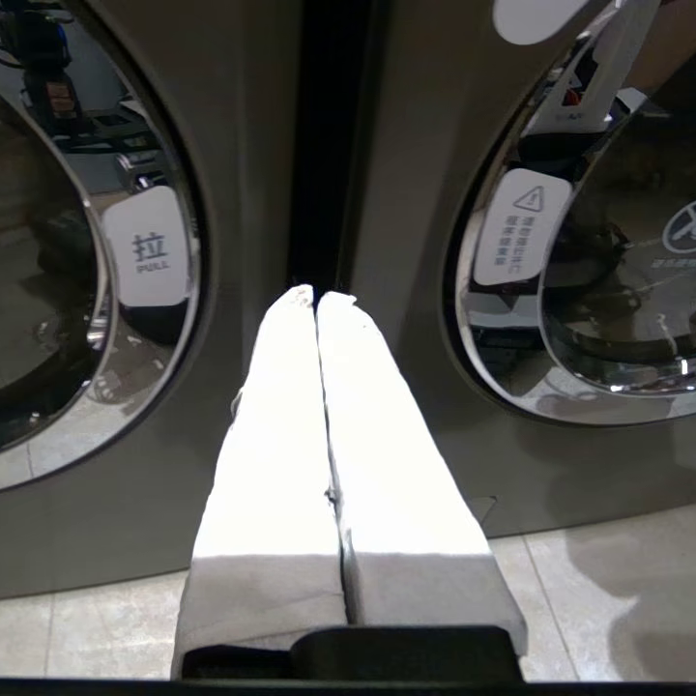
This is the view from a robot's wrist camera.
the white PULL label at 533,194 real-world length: 0.09 m
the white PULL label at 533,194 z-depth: 0.44 m
